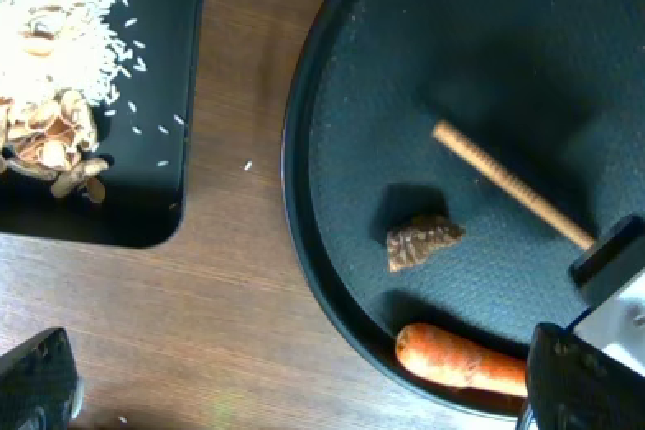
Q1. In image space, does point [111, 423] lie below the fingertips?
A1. Yes

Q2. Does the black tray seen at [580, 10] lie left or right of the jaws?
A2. Right

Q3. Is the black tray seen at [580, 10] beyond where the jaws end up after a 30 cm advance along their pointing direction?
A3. No

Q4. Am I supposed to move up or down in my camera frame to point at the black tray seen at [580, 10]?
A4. Up

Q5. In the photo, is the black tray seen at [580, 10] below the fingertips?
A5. No

